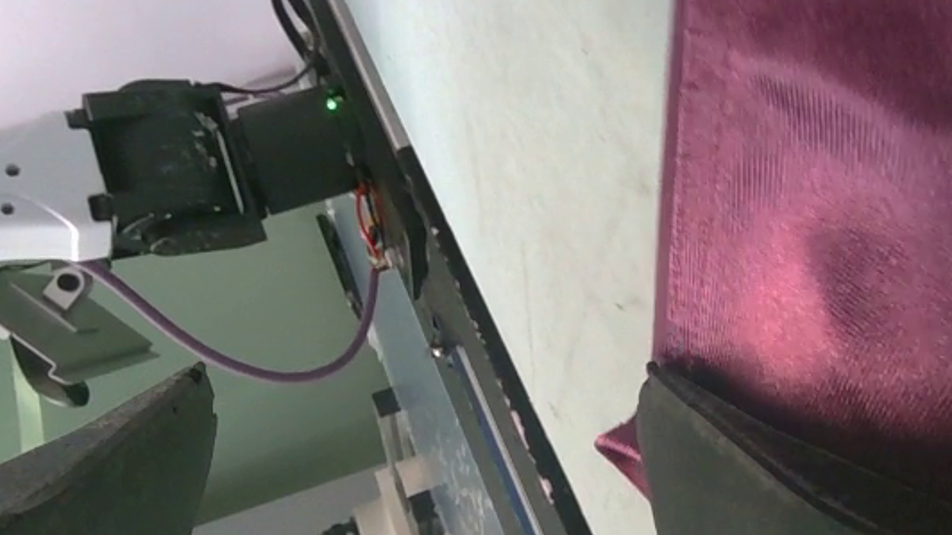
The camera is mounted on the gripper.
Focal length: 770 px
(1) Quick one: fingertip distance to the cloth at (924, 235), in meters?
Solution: 0.090 m.
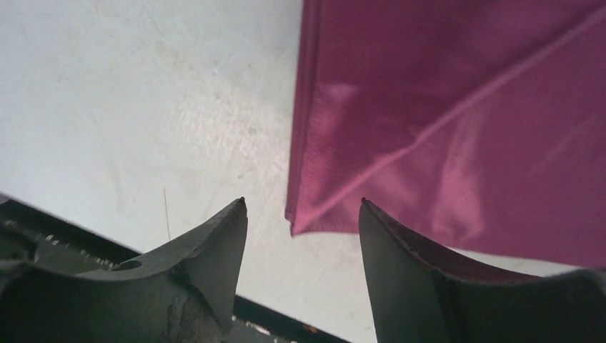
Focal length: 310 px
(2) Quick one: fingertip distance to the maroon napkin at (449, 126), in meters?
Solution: 0.105 m.
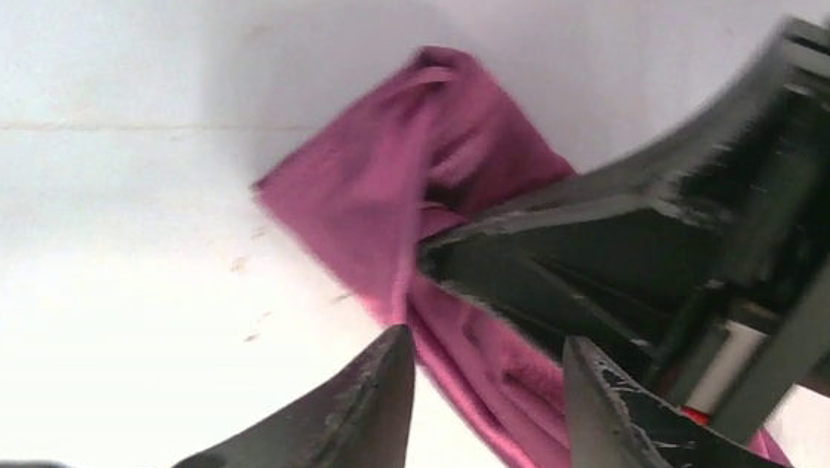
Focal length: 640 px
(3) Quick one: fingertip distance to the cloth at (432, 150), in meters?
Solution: 0.064 m.
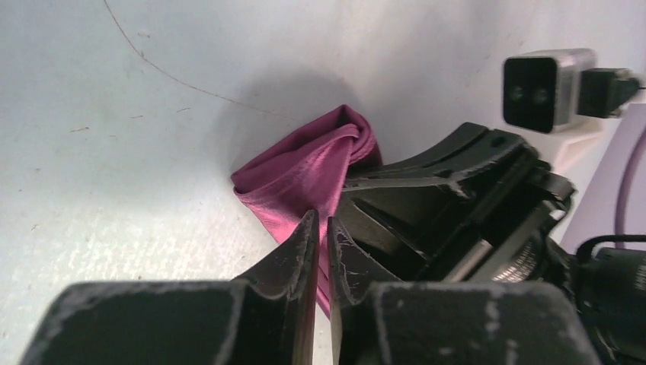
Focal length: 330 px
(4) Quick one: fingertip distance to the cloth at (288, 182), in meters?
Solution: 0.024 m.
